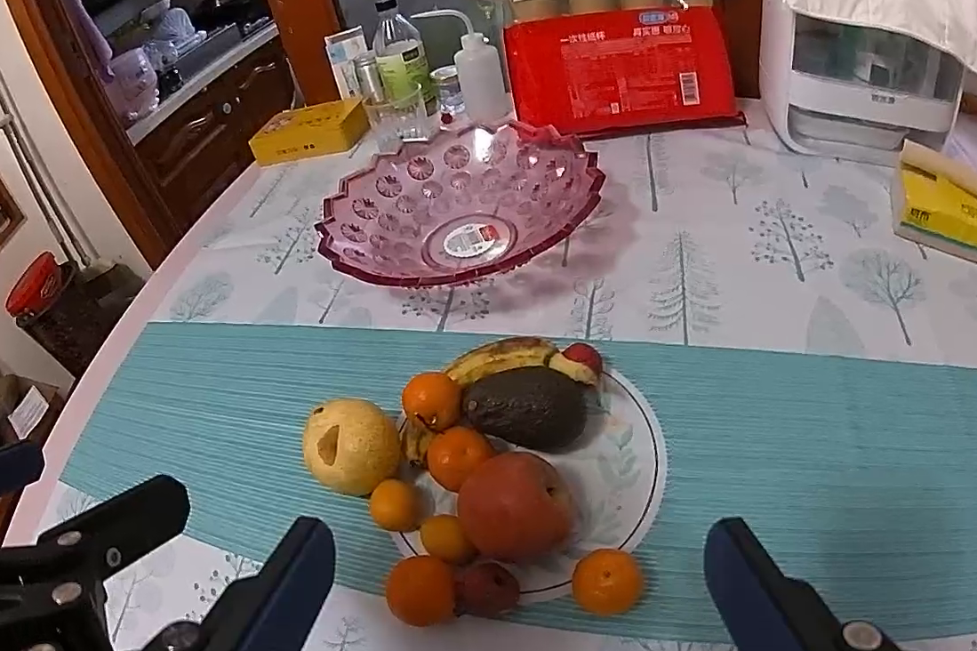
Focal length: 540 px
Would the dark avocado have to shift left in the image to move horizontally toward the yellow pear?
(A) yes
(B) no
(A)
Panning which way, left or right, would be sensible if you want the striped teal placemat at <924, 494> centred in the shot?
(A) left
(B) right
(B)
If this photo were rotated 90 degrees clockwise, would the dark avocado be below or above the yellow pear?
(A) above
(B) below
(B)
